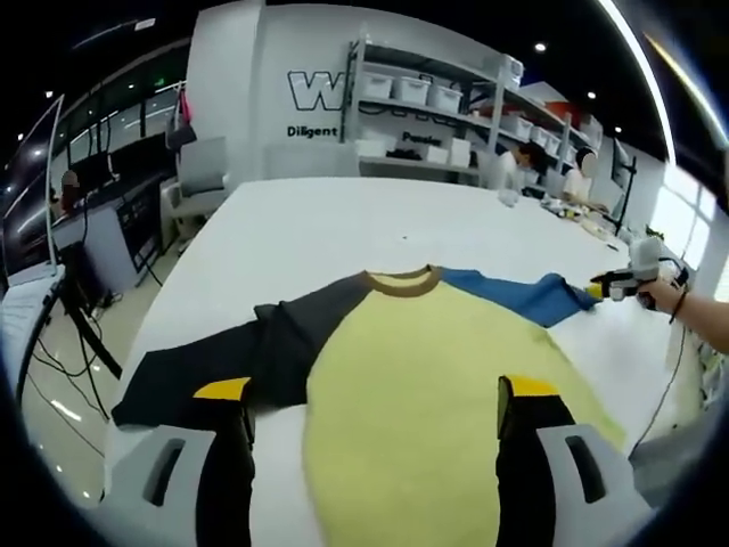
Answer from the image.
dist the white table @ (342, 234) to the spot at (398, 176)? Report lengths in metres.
Approximately 2.32m
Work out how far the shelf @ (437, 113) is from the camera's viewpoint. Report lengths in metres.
Approximately 1.84m
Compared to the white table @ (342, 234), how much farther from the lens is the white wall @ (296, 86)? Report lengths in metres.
Approximately 1.32m
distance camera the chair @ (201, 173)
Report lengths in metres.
Approximately 1.58m
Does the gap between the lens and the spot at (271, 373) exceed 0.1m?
Yes
